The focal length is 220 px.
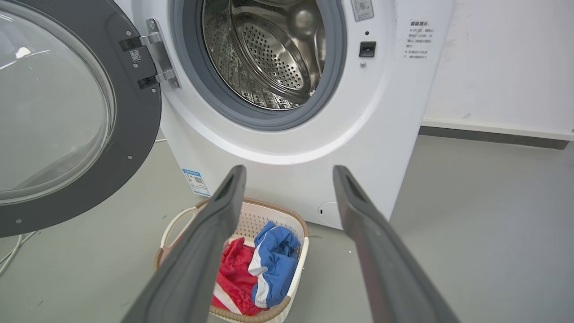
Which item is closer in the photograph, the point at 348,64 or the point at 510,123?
the point at 348,64

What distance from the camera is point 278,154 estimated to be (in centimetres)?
52.4

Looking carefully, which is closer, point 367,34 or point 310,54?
point 367,34

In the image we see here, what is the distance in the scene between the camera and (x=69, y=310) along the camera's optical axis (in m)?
0.522

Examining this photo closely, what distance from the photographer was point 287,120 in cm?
46.0

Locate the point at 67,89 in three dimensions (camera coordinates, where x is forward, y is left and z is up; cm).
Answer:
(36.3, 36.9, 12.0)

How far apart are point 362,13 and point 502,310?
0.653m

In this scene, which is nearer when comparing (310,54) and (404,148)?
(404,148)

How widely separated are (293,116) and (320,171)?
13.6 cm

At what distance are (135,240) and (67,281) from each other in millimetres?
191

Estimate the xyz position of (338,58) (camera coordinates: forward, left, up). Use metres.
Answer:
(0.352, -0.086, 0.163)

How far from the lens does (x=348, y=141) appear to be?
1.378 ft

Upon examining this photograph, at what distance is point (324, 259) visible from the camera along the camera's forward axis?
0.575 m

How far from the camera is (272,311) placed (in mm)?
359

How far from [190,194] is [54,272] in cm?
43.2

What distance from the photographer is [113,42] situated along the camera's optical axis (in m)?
0.385

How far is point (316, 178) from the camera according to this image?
20.07 inches
